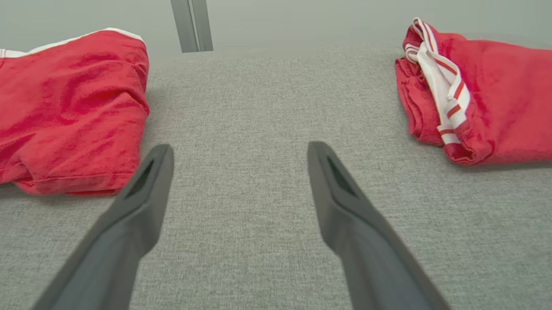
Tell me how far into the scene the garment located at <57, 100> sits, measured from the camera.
about 25.2 cm
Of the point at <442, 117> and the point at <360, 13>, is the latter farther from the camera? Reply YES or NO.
YES
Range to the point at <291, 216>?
about 22.2 cm
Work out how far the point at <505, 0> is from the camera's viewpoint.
about 70.3 cm
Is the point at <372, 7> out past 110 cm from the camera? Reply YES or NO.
NO
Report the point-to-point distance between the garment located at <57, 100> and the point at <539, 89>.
about 38.8 cm
